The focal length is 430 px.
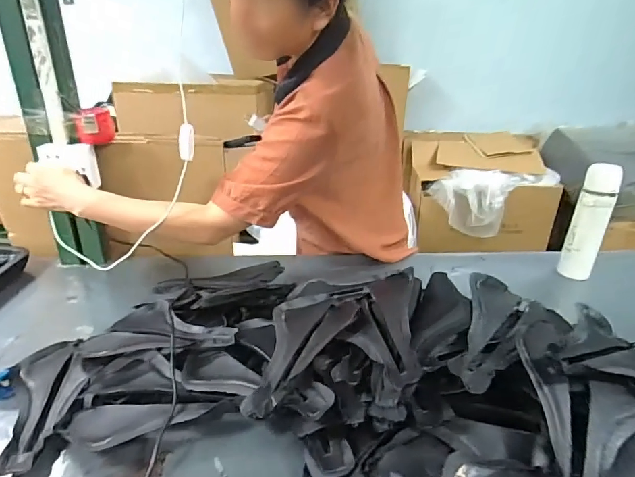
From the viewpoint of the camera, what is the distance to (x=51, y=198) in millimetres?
718

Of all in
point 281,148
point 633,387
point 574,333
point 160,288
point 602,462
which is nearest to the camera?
point 602,462

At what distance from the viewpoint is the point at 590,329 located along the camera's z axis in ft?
1.870

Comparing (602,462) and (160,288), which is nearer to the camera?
(602,462)

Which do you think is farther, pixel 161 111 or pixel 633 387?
pixel 161 111

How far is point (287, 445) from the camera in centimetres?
54.9

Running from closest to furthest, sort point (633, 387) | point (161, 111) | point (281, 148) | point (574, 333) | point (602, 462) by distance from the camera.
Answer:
point (602, 462) < point (633, 387) < point (574, 333) < point (281, 148) < point (161, 111)

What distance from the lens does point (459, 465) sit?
1.451 feet

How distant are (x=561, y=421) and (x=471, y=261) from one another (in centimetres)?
59.8

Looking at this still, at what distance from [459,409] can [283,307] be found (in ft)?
0.944

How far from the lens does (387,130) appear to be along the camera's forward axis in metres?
0.901

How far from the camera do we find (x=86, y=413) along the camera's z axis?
0.552 metres

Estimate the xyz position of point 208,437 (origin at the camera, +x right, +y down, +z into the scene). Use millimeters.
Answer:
(-142, 260, 557)

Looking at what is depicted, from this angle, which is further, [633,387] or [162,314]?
[162,314]

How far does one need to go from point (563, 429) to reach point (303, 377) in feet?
0.981

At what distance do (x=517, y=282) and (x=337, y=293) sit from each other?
62.1 cm

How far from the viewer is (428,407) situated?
50.1 centimetres

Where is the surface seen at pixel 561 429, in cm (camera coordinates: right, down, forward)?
(26.0, 20.3, 45.5)

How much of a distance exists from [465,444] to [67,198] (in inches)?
27.59

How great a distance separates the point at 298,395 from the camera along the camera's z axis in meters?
0.541

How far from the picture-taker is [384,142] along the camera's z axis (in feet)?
2.986

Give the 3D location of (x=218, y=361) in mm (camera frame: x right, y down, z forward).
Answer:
(-141, 176, 611)

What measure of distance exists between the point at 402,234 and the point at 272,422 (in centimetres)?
57.9
